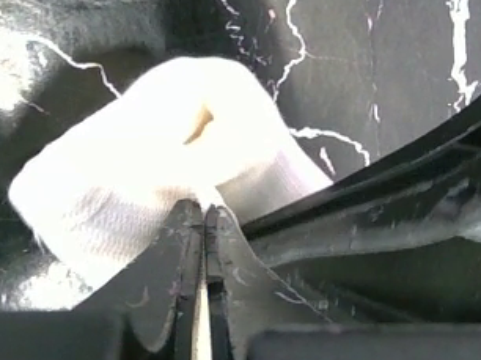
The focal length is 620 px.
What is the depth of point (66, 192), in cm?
14.2
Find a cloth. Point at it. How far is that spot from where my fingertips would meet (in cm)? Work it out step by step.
Where the fingertips would meet: at (208, 220), depth ≈ 14.9 cm
Cloth: at (198, 134), depth ≈ 15.3 cm
Ahead = object depth − fingertip depth = 15.3 − 14.9 = 0.4 cm
Right of the fingertips ≈ -0.2 cm
Down from the fingertips ≈ -2.1 cm
Distance = √(ahead² + right² + down²) = √(0.4² + (-0.2)² + (-2.1)²) = 2.1 cm
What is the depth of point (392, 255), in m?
0.12
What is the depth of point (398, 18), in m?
0.20
